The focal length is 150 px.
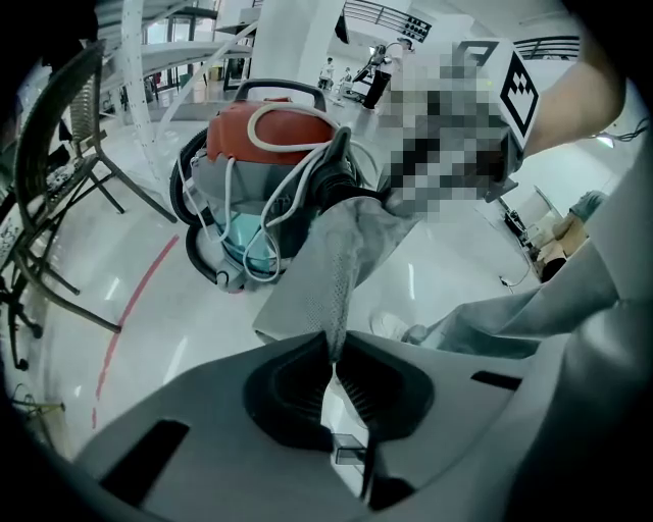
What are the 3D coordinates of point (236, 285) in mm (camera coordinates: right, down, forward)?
(-244, 75, 375)

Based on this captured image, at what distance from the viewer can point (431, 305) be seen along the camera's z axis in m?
0.566

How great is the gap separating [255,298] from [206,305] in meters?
0.151

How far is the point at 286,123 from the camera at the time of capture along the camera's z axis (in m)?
0.141

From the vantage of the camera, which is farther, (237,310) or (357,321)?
(357,321)

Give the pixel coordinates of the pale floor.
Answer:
(153, 335)

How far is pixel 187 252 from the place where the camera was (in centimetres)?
40.3

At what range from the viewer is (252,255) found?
1.068 ft

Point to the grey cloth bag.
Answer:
[342,255]

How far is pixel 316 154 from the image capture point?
0.171 metres

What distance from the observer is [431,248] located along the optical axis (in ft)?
2.340

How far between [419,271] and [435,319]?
219 millimetres

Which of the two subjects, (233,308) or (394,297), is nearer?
(233,308)

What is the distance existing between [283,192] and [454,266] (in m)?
0.918

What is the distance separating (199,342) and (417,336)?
62.0cm

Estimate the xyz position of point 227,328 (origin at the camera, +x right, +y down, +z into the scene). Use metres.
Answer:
(-0.275, 0.195, 0.358)

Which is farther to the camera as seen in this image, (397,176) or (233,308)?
(233,308)

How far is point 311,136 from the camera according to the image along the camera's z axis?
162 millimetres

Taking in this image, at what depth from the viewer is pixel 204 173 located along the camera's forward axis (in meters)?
0.181
